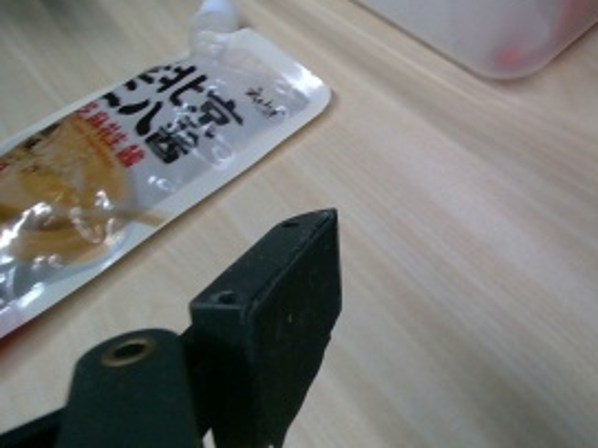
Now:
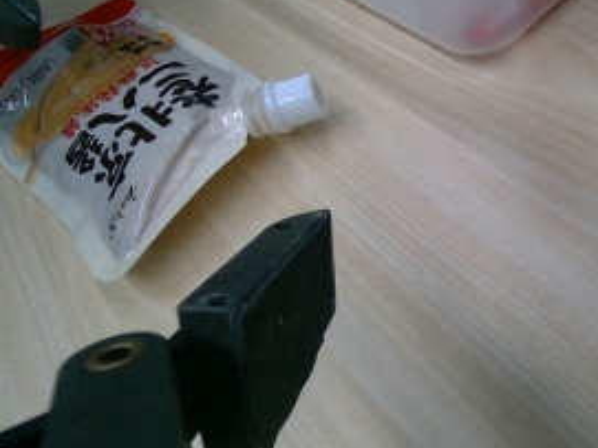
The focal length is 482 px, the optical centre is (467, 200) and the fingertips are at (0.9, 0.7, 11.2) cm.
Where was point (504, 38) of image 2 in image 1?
[532, 65]
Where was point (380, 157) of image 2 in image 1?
[409, 175]
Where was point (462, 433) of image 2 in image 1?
[466, 430]
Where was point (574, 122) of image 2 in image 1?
out of view
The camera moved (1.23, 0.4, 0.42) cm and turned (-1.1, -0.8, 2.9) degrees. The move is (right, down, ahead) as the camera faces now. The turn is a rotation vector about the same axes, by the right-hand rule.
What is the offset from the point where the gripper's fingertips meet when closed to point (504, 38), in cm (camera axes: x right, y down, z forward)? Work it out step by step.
Match in image 1: (532, 65)
Lens distortion: small
Corrected for the turn = (532, 65) rotated by (1.1, 0.8, -2.9) degrees = (532, 51)
Disparity in x = 532 - 504 = 28 px
Pixels from centre = 532 - 467 = 65 px
Depth = (focal length * move right - pixels from centre * move ahead) / disparity = (482 * 1.23 - 65 * 0.42) / 28 = (592.86 - 27.3) / 28 = 565.56 / 28 = 20.2 cm
Right of the camera = (x - centre x) * depth / focal length = (504 - 467) * 20.2 / 482 = 1.6 cm
Down from the camera = (y - centre y) * depth / focal length = (38 - 200) * 20.2 / 482 = -6.8 cm
From the fingertips = (right, down, depth) - fingertips = (1.6, -6.8, 20.2) - (0.9, 0.7, 11.2) = (0.7, -7.5, 9.0) cm
Between the fingers? no
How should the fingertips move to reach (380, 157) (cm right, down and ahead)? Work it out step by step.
Match in image 1: (409, 175)
Lens distortion: small
Corrected for the turn = (409, 175) rotated by (1.1, 0.8, -2.9) degrees = (414, 169)
Disparity in x = 414 - 380 = 34 px
Pixels from centre = 414 - 467 = -53 px
Depth = (focal length * move right - pixels from centre * move ahead) / disparity = (482 * 1.23 - (-53) * 0.42) / 34 = (592.86 - (-22.26)) / 34 = 615.12 / 34 = 18.1 cm
Right of the camera = (x - centre x) * depth / focal length = (380 - 467) * 18.1 / 482 = -3.3 cm
Down from the camera = (y - centre y) * depth / focal length = (157 - 200) * 18.1 / 482 = -1.6 cm
From the fingertips = (right, down, depth) - fingertips = (-3.3, -1.6, 18.1) - (0.9, 0.7, 11.2) = (-4.2, -2.3, 6.9) cm
Between the fingers? no
